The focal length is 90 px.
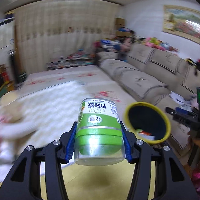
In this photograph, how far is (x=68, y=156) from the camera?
0.205 ft

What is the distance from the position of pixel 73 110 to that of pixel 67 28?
266.0 cm

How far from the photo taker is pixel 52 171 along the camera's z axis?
39mm

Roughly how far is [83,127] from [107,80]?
1663 millimetres

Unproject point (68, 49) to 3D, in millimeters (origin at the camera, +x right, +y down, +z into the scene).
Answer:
(-884, -1460, 2332)

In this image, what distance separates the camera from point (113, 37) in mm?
2292

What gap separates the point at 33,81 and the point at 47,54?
1027 millimetres

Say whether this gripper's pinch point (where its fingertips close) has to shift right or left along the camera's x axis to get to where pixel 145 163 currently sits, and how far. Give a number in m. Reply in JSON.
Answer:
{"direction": "right", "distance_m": 0.036}

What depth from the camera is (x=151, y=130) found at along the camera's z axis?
1.514ft

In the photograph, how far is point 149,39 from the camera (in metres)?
1.56

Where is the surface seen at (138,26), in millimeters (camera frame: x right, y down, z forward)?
(1008, -1899, 1747)

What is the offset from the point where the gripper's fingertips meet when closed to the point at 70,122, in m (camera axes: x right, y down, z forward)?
(-0.078, 0.027, 0.128)

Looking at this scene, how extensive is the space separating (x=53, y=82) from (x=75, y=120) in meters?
1.50

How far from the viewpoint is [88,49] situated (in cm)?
252.4

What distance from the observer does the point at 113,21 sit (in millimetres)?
2126

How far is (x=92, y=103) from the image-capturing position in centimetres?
9.9

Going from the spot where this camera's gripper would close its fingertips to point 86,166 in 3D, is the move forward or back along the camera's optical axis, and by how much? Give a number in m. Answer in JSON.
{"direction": "forward", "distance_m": 0.035}

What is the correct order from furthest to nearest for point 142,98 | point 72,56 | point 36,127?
point 72,56 → point 142,98 → point 36,127

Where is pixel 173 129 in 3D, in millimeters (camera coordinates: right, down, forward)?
(734, 289, 685)

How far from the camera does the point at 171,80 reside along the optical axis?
1137 millimetres

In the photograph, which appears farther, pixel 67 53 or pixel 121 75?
pixel 67 53

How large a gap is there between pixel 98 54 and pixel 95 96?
1.34 meters

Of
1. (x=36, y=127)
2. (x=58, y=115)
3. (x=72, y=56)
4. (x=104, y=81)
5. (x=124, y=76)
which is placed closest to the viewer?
(x=36, y=127)

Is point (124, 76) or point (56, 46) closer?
point (124, 76)

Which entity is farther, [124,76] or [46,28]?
[46,28]

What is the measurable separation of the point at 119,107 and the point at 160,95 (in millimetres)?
524

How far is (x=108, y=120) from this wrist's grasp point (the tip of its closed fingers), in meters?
0.05
